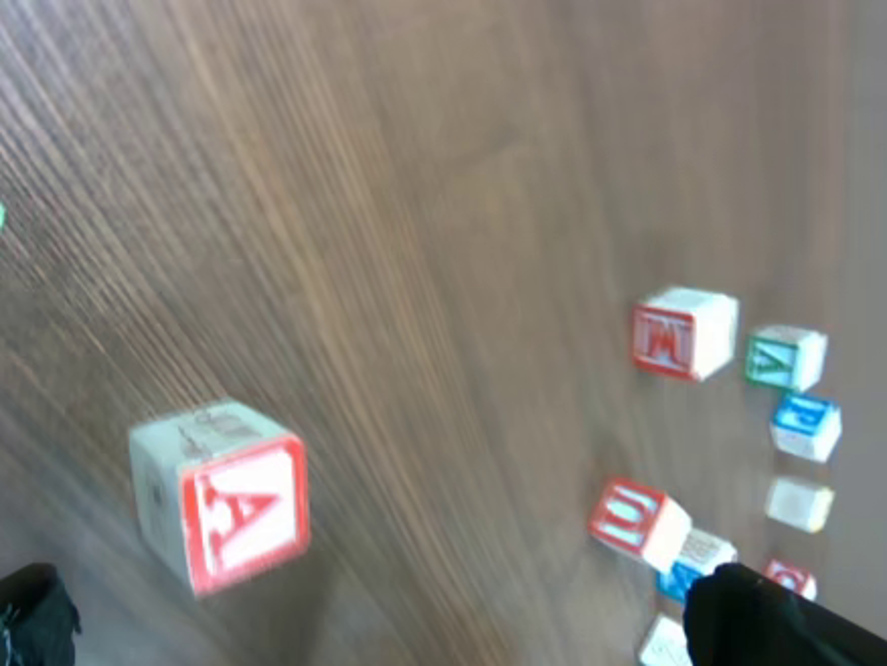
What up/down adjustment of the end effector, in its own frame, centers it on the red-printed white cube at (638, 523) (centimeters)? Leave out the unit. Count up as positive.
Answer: -12.1
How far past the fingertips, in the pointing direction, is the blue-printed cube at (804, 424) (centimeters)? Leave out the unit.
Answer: 29.8
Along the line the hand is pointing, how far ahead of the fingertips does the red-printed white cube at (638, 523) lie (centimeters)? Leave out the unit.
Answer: 16.3
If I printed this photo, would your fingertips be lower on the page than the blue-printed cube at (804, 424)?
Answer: yes
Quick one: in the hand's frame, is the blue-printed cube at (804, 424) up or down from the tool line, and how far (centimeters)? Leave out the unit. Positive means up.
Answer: -15.0
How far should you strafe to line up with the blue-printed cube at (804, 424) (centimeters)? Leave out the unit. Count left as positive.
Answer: -27.3
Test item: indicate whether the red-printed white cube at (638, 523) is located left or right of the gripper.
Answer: right
